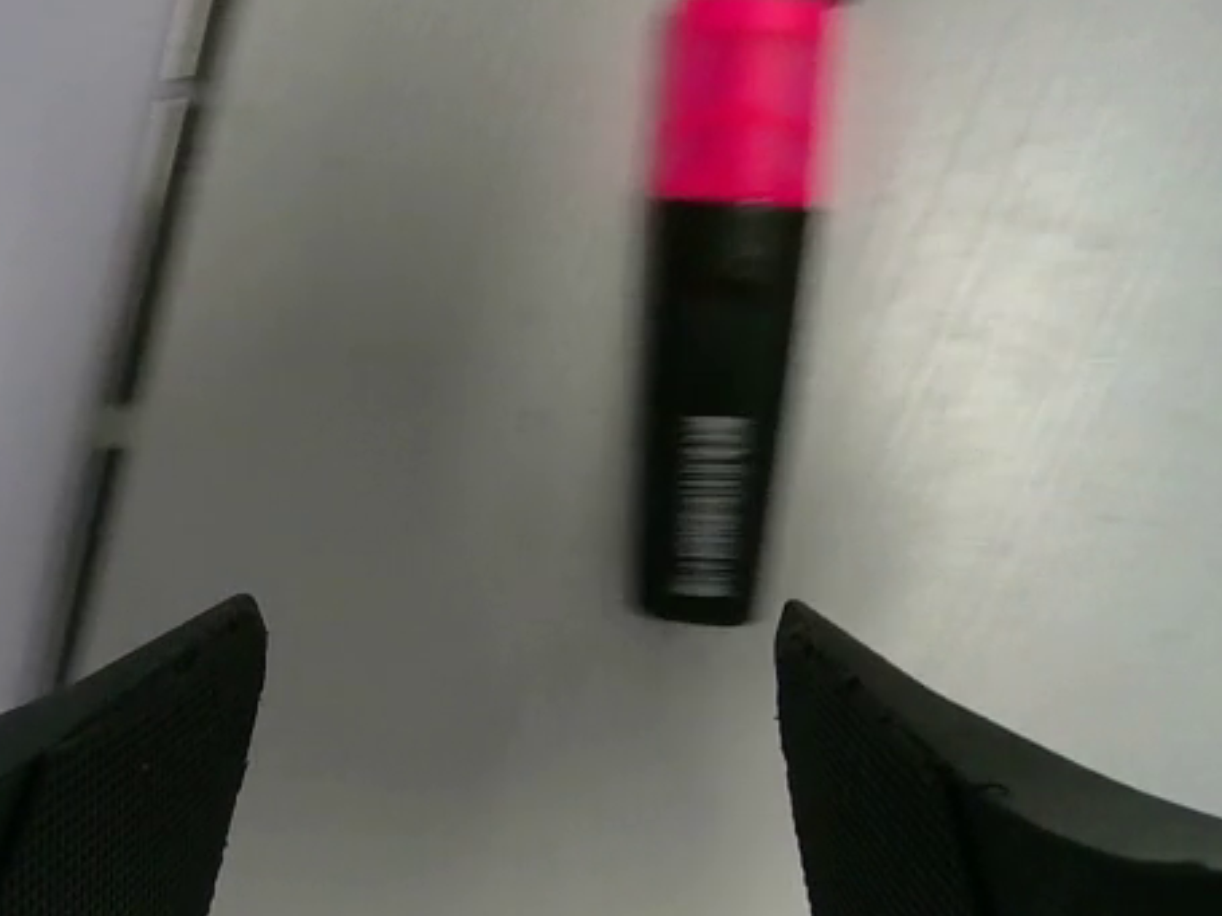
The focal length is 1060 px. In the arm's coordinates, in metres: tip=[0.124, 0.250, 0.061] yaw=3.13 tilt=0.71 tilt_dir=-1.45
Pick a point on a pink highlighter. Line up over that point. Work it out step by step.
Pink highlighter: pixel (747, 49)
Spot straight below the gripper: (557, 545)
Offset right in the picture ≈ 0.032 m
Offset up in the picture ≈ 0.084 m
Picture right, in the arm's axes = (cos(yaw), sin(yaw)) = (cos(3.13), sin(3.13)) = (-1.000, 0.012)
Picture up, in the arm's axes = (-sin(yaw), cos(yaw)) = (-0.012, -1.000)
Move = offset right × picture right + offset up × picture up = 0.032 × (-1.000, 0.012) + 0.084 × (-0.012, -1.000) = (-0.033, -0.084) m
Target = tip + move = (0.124, 0.250) + (-0.033, -0.084) = (0.091, 0.166) m
Length of the move = √((-0.033)² + (-0.084)²) = 0.090 m
Lined up before the move (within 0.02 m)? 0.090 ≥ 0.02, so no
